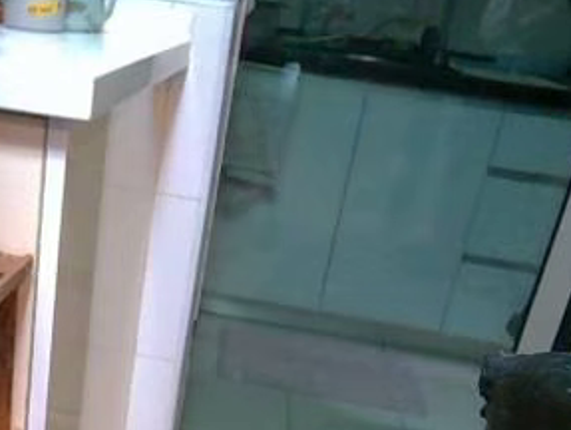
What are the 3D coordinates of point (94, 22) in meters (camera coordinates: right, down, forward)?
(-0.229, -0.230, 0.963)

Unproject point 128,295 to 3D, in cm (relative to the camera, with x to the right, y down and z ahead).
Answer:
(-20.4, 10.4, 102.5)

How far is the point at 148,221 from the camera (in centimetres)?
106.9

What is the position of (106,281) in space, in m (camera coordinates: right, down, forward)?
(-0.202, 0.075, 0.890)

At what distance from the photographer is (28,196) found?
0.667 metres

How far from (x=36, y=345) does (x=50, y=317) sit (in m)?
0.030

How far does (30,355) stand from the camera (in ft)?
2.304

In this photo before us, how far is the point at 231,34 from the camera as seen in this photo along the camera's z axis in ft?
3.485

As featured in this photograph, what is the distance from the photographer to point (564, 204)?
126.1 centimetres

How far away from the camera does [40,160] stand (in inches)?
26.01

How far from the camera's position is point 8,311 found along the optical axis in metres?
0.659

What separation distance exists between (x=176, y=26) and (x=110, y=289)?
0.353 metres

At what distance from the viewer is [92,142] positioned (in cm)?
73.4

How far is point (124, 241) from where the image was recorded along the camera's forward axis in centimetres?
95.2
